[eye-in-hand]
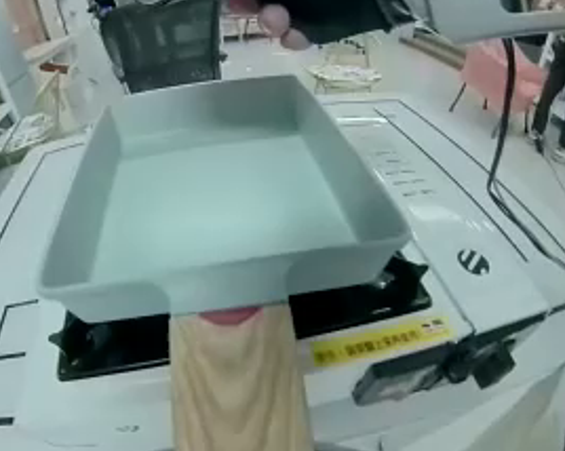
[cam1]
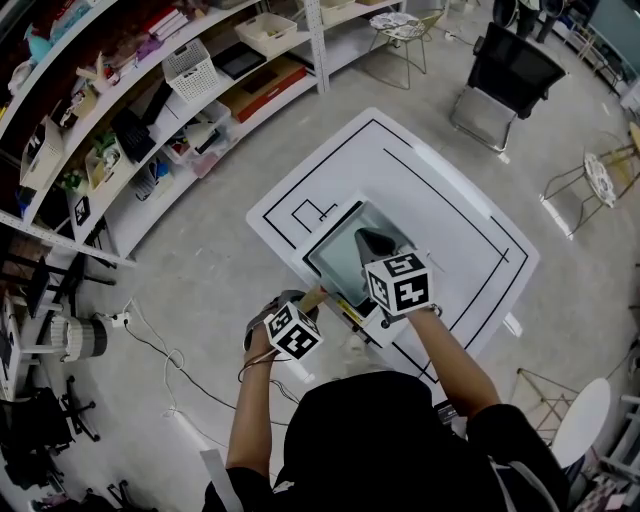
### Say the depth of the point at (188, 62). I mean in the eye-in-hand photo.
Its depth is about 1513 millimetres.

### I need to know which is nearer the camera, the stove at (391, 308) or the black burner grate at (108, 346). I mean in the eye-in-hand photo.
Closer: the black burner grate

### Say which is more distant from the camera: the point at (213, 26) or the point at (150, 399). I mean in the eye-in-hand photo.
I'd go with the point at (213, 26).

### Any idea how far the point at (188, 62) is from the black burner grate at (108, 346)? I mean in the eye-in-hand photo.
approx 1672 millimetres

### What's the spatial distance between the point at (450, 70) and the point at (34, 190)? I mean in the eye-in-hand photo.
Roughly 4598 millimetres.

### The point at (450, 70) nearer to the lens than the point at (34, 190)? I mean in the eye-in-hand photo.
no

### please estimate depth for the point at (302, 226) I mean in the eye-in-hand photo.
Estimated at 155 millimetres.

